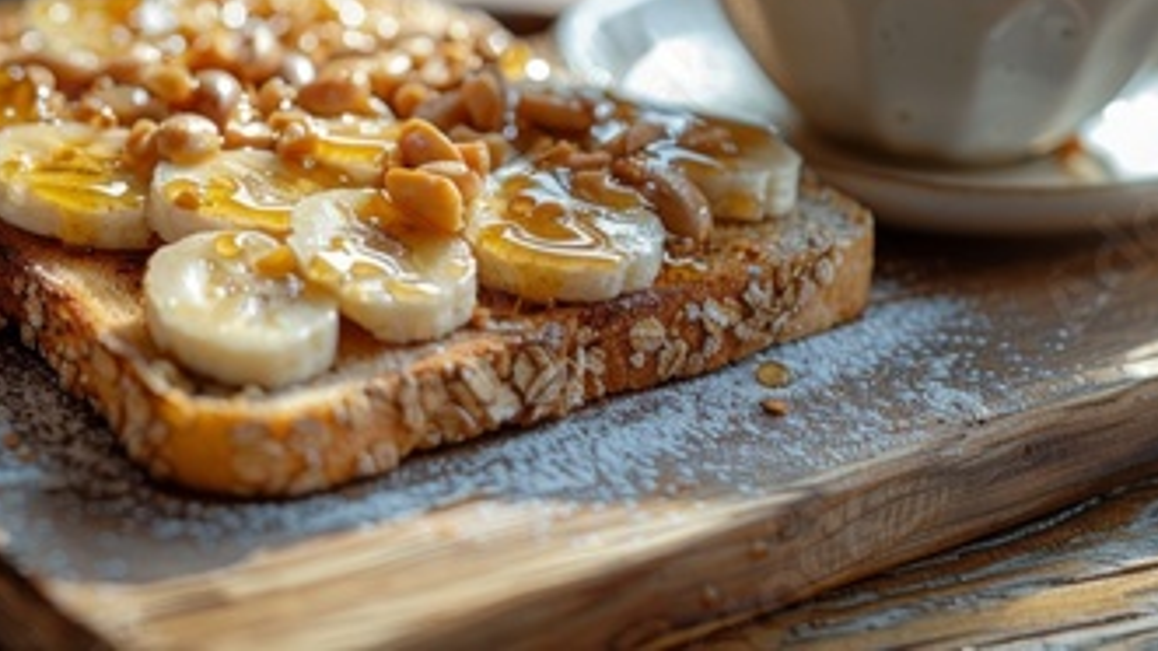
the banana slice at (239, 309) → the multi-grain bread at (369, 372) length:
2 cm
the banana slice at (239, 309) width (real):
3 cm
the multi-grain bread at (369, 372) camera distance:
46 cm
